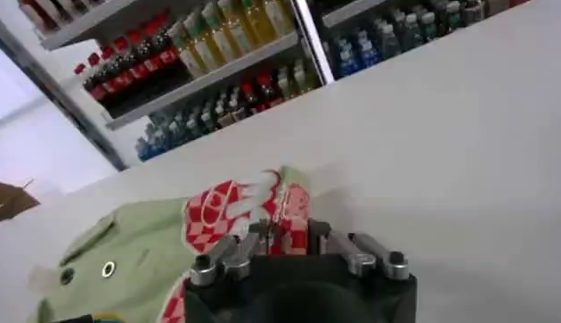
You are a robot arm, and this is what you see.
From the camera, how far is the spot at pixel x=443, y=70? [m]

0.326 m

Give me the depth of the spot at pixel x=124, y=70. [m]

1.163 m

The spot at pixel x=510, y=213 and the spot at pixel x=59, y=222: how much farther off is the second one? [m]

0.301 m

